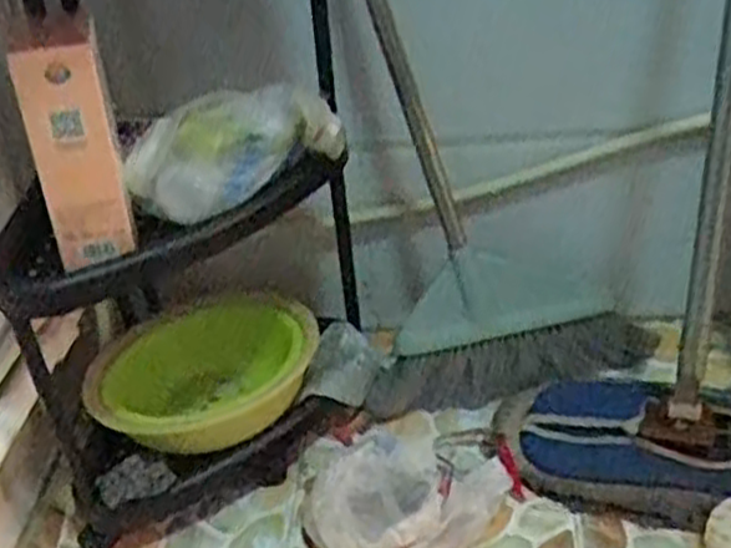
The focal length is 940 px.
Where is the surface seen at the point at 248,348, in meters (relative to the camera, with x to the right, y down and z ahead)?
(-0.130, 0.083, 1.052)

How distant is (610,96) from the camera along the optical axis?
2.763 feet

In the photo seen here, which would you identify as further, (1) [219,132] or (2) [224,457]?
(2) [224,457]

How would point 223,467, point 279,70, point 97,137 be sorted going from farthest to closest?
point 223,467 → point 279,70 → point 97,137

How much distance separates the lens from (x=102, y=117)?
719 millimetres

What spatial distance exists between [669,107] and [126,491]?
607 mm

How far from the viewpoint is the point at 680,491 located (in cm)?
91.1

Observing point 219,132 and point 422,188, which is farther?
point 422,188

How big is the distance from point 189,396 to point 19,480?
0.212 meters

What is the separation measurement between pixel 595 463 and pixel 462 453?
139mm

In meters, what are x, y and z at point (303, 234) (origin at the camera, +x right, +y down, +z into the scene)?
(-0.065, -0.041, 0.987)

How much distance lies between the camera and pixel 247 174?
0.803 metres

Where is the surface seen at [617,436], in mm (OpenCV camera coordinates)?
(255, 165, 952)

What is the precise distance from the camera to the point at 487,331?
1057mm

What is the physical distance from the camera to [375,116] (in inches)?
36.54

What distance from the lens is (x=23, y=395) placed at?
91.7cm

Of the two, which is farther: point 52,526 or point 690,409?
point 52,526

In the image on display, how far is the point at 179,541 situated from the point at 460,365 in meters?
0.351

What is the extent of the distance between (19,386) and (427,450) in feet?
1.326

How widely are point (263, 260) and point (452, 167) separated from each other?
0.755 feet

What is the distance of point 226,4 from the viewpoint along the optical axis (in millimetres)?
905

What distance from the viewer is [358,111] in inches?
37.09

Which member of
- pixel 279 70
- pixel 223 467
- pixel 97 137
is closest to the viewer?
pixel 97 137
